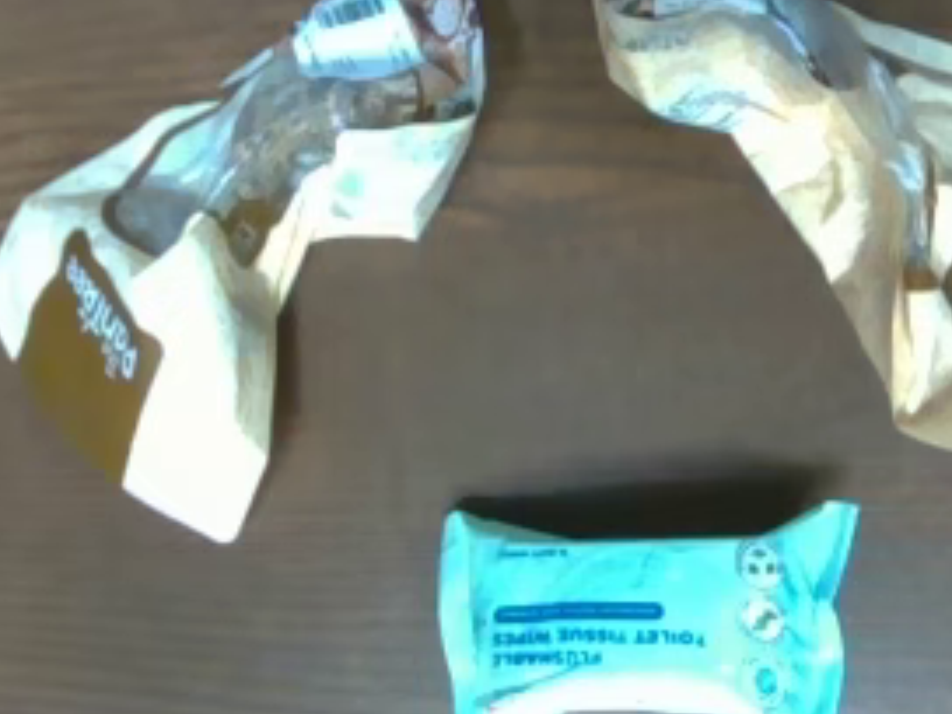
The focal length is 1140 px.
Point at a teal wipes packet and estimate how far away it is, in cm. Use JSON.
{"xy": [596, 624], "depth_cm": 31.9}
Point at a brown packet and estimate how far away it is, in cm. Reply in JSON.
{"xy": [145, 267], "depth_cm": 36.6}
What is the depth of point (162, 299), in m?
0.361
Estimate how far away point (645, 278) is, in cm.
38.3
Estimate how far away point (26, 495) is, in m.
0.421
